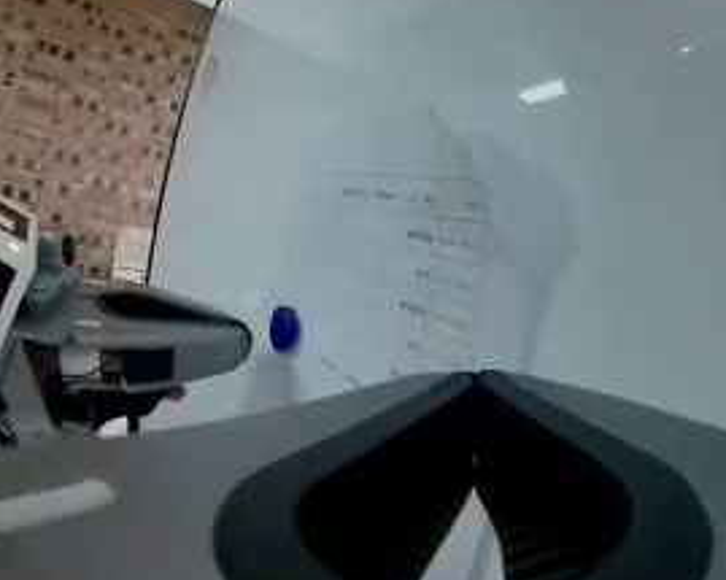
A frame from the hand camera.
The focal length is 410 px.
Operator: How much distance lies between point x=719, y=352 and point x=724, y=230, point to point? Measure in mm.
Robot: 35
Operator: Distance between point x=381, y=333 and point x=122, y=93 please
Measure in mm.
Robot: 1758
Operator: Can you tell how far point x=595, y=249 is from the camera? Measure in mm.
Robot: 119
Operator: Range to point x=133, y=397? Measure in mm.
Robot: 231
